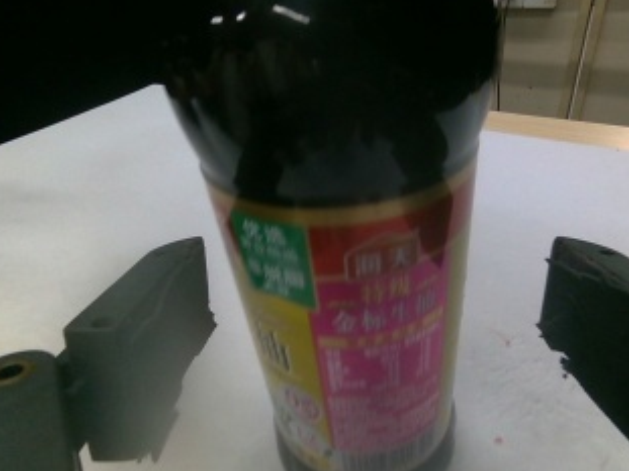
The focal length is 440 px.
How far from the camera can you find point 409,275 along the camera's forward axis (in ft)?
0.28

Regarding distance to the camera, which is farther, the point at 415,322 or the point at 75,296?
the point at 75,296

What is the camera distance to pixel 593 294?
80 millimetres

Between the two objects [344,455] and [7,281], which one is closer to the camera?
[344,455]

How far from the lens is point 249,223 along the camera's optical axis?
0.08 m

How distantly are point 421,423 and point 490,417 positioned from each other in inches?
2.92

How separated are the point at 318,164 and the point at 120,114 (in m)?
0.57

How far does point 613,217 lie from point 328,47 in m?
0.29

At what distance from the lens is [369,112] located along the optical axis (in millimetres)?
69

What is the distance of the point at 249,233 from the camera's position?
0.283 ft

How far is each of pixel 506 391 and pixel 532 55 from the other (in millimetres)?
1396

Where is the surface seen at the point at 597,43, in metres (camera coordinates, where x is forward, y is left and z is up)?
(1.204, -0.809, 0.549)

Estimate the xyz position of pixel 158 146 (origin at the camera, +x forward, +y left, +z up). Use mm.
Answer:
(462, 160, 92)

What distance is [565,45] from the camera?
124.3 centimetres

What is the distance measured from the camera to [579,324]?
8.5 cm

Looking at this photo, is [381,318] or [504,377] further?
[504,377]

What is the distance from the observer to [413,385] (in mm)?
107
